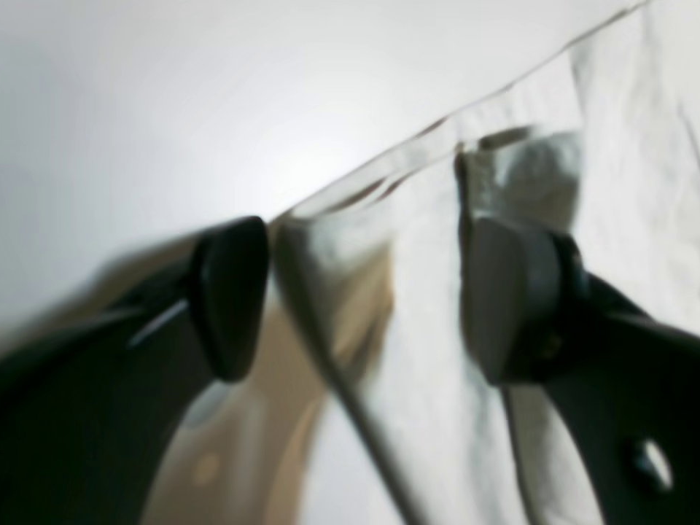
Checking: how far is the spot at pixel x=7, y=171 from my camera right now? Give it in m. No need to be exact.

0.09 meters.

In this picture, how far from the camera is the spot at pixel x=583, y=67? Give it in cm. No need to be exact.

23 centimeters.

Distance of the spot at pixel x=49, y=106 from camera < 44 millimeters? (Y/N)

N.

